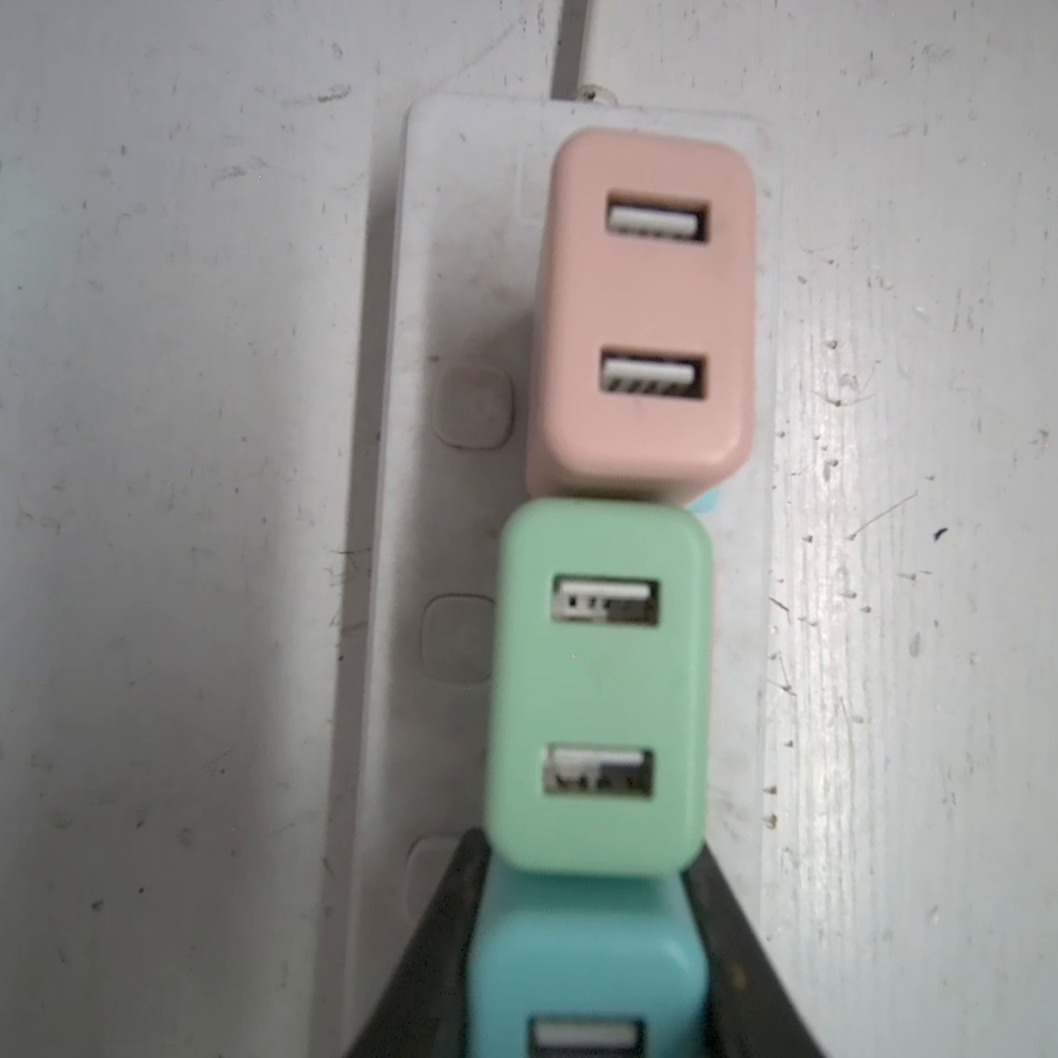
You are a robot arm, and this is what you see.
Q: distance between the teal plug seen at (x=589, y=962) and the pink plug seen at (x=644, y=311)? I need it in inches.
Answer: 2.7 inches.
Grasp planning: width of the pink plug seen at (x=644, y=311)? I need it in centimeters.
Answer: 2.6 centimeters.
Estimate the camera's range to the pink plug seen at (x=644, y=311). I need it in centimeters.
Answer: 7.0 centimeters.
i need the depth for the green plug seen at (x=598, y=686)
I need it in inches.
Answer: 2.7 inches.
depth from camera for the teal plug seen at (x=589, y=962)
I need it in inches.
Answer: 2.5 inches.
